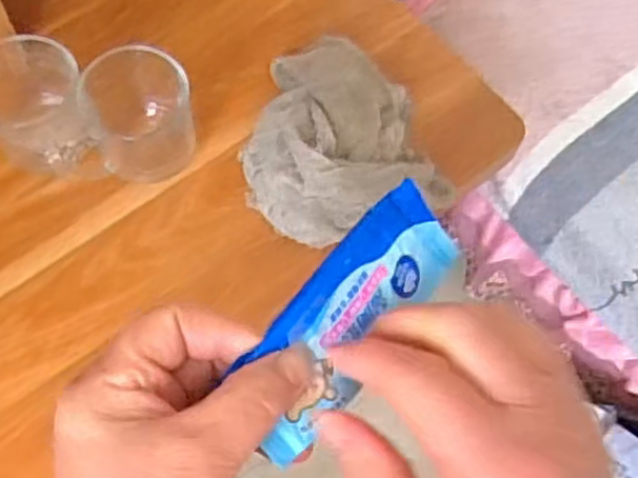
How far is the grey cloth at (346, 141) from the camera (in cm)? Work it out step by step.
Edges: (272, 60), (348, 233)
True span ≈ 15.2 cm
Span in pixels = √((348 - 272)² + (233 - 60)²) = 189 px
Focal length ≈ 780 px
Distance = focal length · true span / span in pixels = 780 · 15.2 / 189 = 62.7 cm
